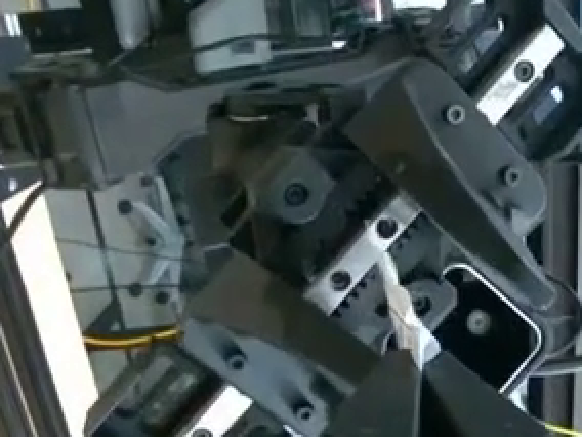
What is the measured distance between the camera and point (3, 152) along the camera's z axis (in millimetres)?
484

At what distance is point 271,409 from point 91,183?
1.087 ft

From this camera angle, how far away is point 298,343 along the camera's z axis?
0.15 m

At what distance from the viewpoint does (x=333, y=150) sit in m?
0.20

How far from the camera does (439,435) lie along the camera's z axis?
82 millimetres

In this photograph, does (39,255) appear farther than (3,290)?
Yes

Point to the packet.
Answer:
(406, 321)

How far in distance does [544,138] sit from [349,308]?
0.08 m

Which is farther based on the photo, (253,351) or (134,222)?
(134,222)

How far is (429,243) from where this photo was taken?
201 mm

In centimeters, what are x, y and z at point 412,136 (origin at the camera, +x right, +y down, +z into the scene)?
(3.0, -2.0, 16.0)

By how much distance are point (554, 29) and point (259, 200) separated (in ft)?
0.33

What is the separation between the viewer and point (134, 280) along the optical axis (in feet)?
11.07

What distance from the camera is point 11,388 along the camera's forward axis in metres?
0.56

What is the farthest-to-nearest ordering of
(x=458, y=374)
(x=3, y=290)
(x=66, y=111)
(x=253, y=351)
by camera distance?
(x=3, y=290) > (x=66, y=111) > (x=253, y=351) > (x=458, y=374)

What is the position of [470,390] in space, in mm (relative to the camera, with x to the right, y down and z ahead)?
(24, 23, 84)

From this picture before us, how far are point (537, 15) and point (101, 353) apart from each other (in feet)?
8.65

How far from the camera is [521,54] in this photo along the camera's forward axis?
190 millimetres
